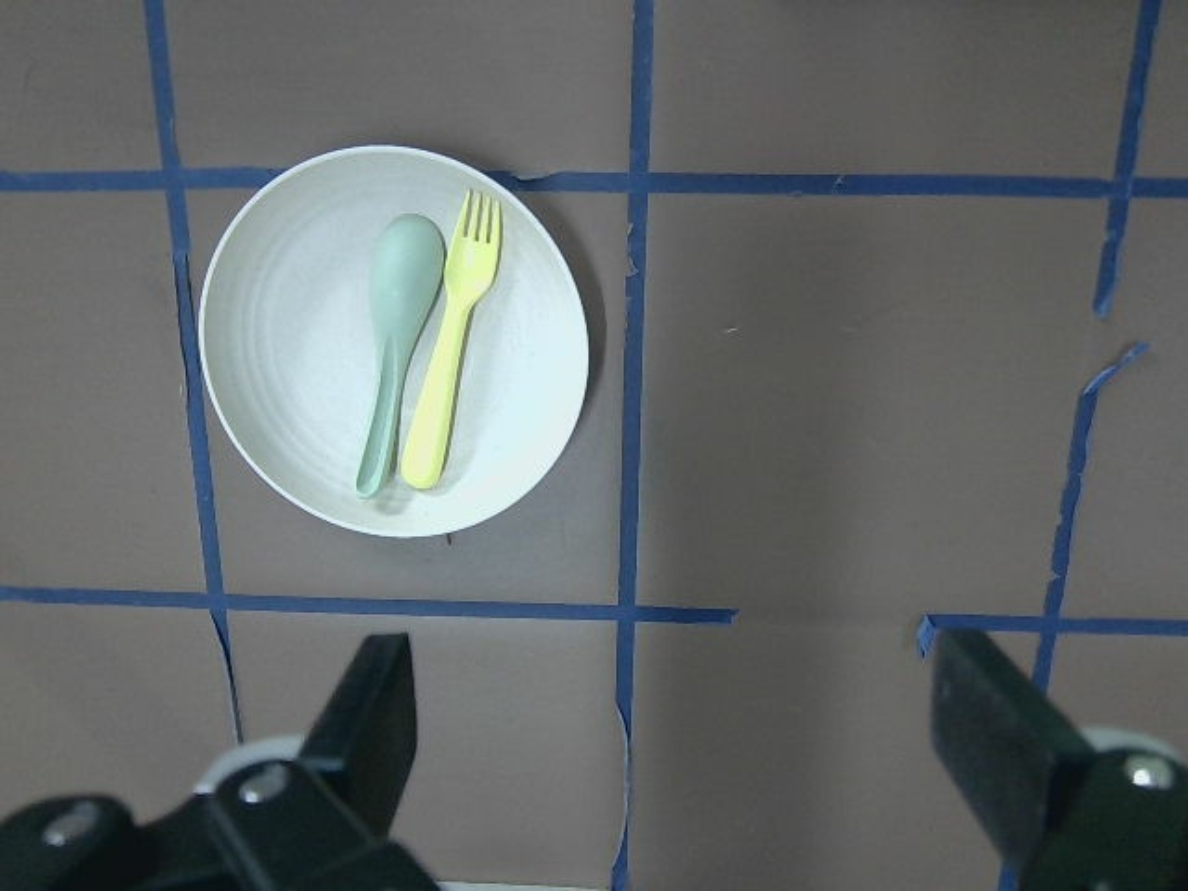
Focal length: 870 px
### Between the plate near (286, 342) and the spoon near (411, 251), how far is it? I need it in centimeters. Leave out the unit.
8.8

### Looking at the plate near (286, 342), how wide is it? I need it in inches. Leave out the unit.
7.8

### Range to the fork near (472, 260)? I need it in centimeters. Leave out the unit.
44.6

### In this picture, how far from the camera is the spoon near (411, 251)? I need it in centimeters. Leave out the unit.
44.2

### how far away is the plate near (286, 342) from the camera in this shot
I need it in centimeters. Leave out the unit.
46.7

